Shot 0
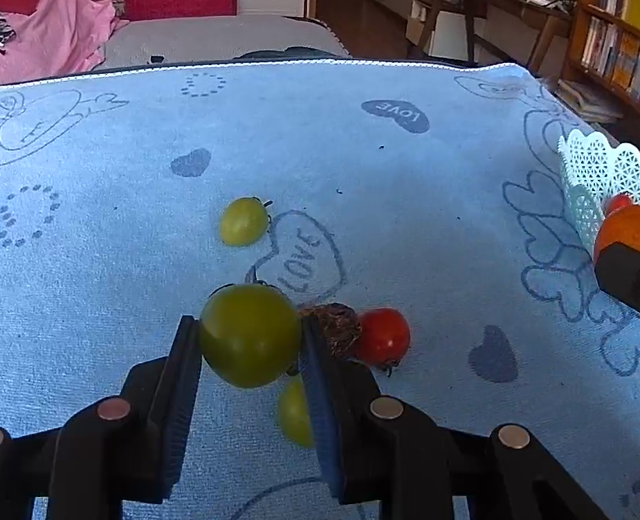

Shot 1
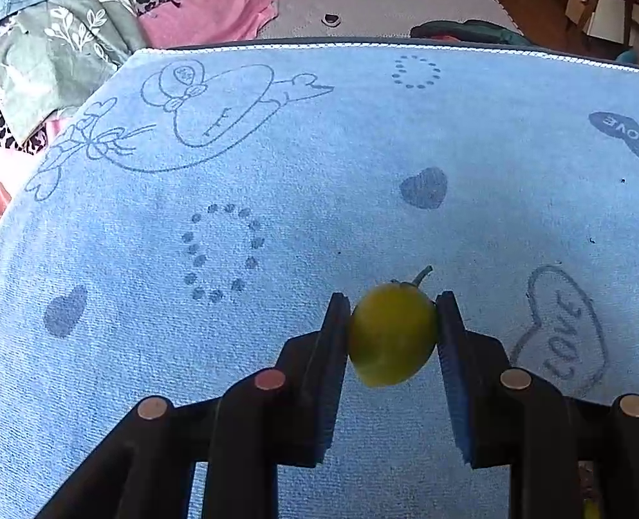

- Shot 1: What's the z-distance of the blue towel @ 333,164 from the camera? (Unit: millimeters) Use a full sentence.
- Relative to the camera, the blue towel @ 333,164 sits at a depth of 255 millimetres.
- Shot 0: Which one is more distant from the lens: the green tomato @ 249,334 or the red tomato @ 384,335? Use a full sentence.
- Of the pair the green tomato @ 249,334 and the red tomato @ 384,335, the one farther out is the red tomato.
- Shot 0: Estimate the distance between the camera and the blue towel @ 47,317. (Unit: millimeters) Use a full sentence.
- The estimated depth of the blue towel @ 47,317 from the camera is 192 millimetres.
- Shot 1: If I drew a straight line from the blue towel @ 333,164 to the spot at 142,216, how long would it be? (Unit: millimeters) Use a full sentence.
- As the crow flies, the blue towel @ 333,164 to the spot at 142,216 is 131 millimetres.
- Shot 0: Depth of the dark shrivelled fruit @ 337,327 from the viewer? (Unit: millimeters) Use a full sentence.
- The range from the camera to the dark shrivelled fruit @ 337,327 is 182 millimetres.
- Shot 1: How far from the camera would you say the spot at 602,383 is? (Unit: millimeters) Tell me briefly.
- The depth of the spot at 602,383 is 154 millimetres.
